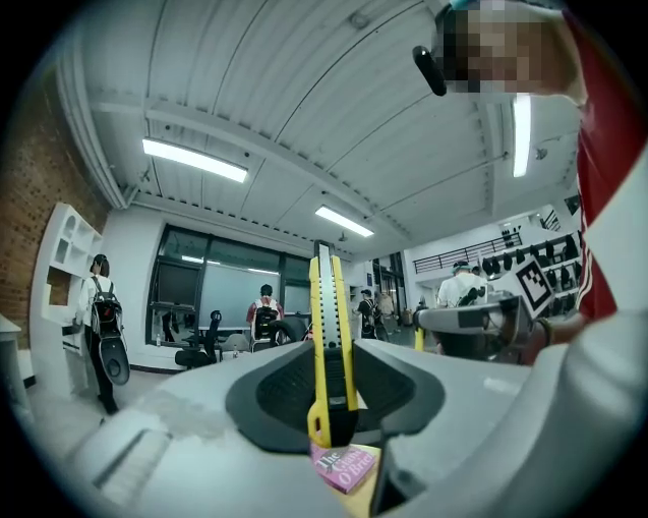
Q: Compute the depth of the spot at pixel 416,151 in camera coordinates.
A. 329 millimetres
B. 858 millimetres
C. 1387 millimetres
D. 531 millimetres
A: C
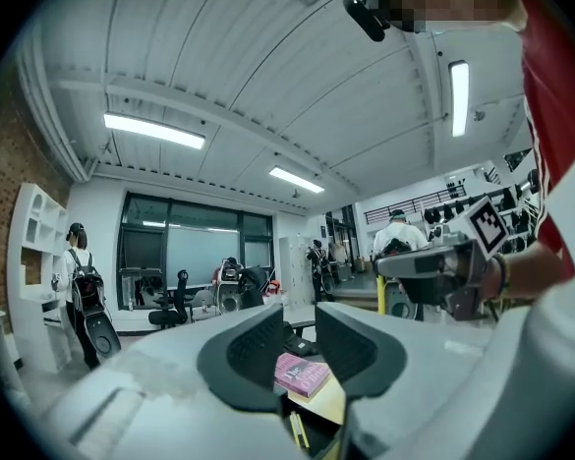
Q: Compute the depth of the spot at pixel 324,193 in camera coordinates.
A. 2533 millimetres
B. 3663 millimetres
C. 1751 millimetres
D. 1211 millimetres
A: B
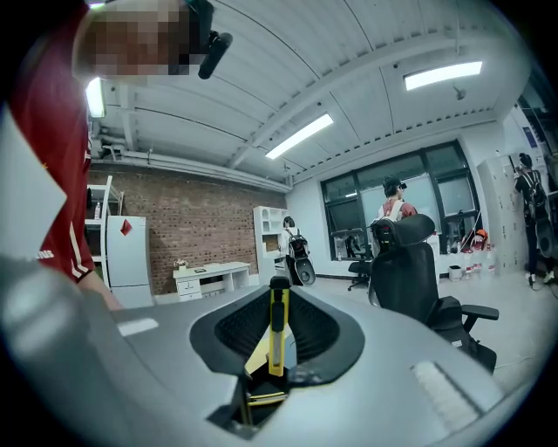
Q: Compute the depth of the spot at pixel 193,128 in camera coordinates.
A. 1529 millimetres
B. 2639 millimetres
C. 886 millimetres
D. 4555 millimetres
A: A
